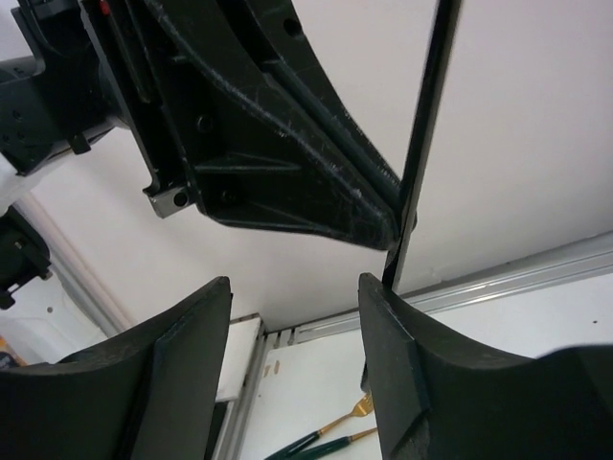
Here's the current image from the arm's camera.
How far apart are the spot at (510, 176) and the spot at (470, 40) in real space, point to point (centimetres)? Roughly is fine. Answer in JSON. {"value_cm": 23}
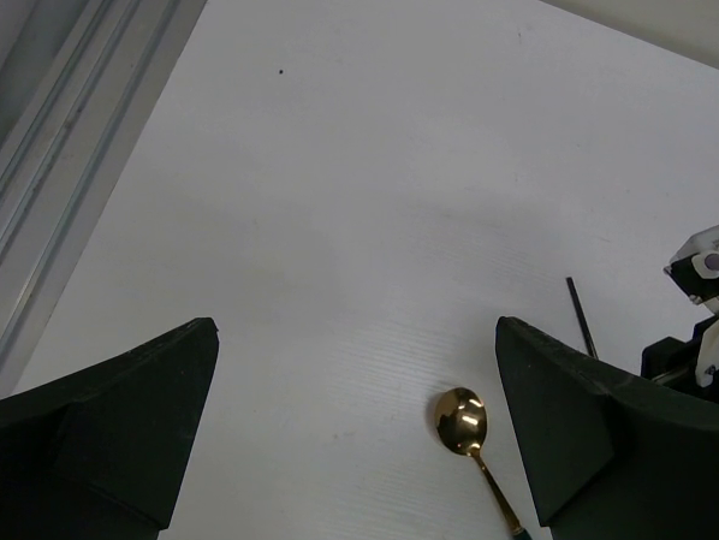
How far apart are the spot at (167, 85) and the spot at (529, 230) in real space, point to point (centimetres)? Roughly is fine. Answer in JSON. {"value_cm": 32}
